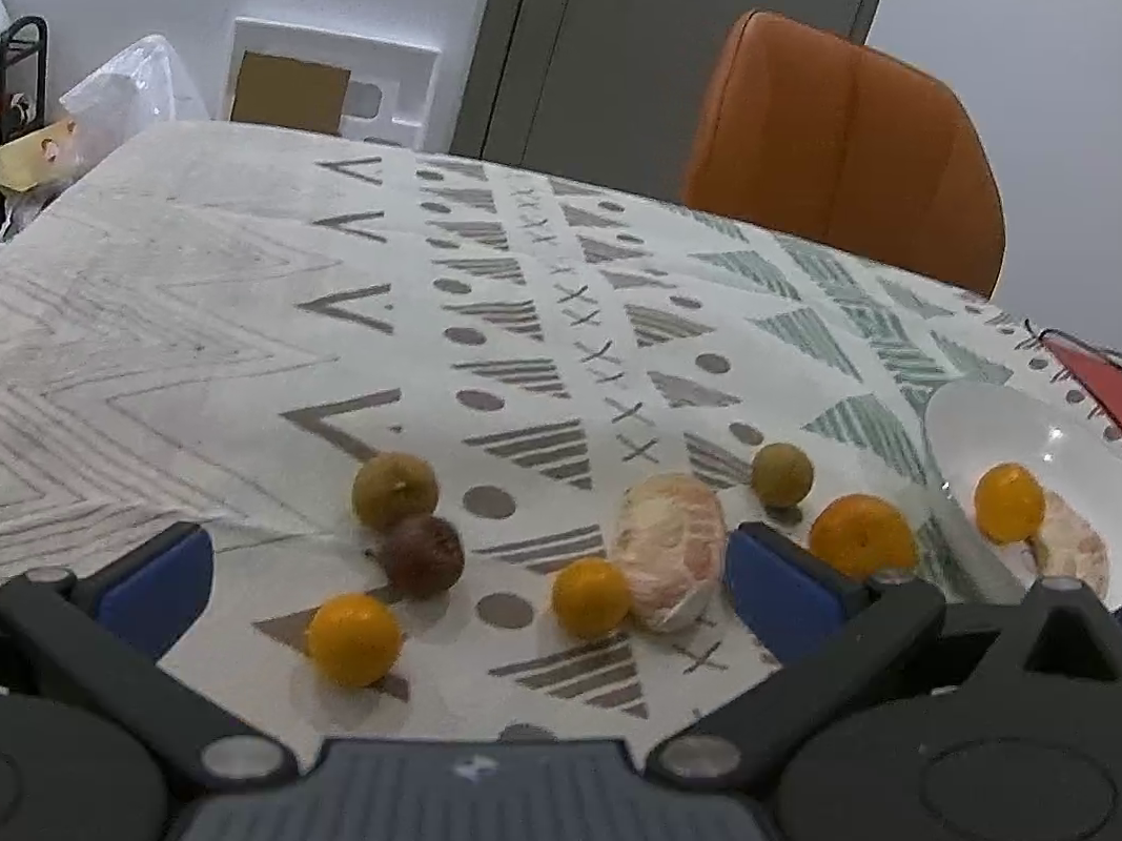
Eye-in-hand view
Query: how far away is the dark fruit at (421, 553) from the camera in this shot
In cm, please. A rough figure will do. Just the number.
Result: 22
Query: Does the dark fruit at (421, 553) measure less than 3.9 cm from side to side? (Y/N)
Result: Y
